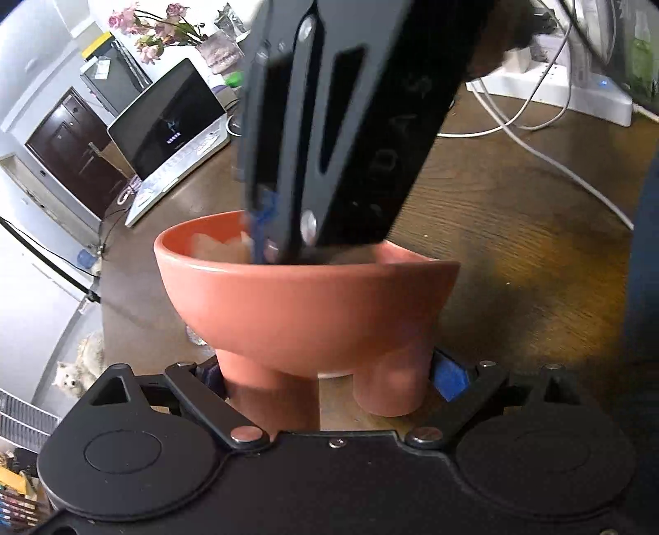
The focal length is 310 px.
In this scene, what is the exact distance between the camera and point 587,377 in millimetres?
127

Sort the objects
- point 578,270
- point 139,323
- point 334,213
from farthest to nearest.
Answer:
point 139,323 > point 578,270 > point 334,213

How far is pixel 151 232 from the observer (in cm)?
51.6

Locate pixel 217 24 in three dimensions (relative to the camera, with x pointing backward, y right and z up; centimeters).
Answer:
(-67.7, -37.8, 78.1)

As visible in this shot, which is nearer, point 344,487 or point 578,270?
point 344,487

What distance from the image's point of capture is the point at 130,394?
6.7 cm

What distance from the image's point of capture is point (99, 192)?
3238mm

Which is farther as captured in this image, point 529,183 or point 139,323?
point 139,323

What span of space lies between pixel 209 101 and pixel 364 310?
2.700 feet

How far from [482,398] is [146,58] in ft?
4.055

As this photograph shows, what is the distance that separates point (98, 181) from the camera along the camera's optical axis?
3.161 meters

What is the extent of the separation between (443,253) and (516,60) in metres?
0.262

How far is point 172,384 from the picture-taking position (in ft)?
0.255

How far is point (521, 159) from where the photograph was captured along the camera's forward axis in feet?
0.755

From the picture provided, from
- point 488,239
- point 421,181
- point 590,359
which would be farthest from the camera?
point 421,181

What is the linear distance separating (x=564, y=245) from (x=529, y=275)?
0.127 ft

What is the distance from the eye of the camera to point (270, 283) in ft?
0.219

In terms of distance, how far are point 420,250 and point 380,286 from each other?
0.167 meters

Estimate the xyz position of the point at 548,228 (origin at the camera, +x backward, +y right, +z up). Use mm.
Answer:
(-187, 157, 32)

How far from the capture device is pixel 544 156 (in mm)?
213

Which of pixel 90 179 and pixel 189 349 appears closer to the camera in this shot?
pixel 189 349

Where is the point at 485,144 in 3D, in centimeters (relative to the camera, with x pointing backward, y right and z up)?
(-26.0, 14.7, 12.6)

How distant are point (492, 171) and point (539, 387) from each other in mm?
221
